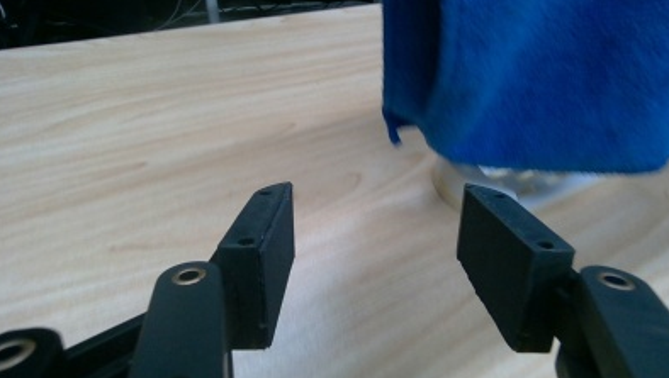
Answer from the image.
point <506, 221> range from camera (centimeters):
7.9
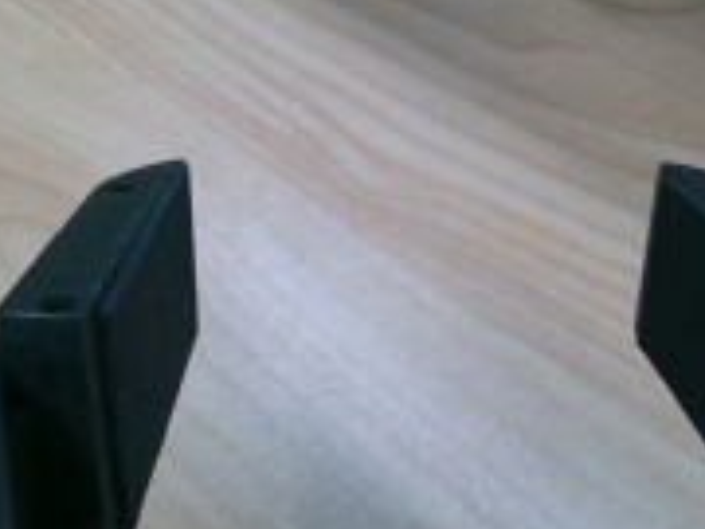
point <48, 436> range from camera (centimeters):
7.4
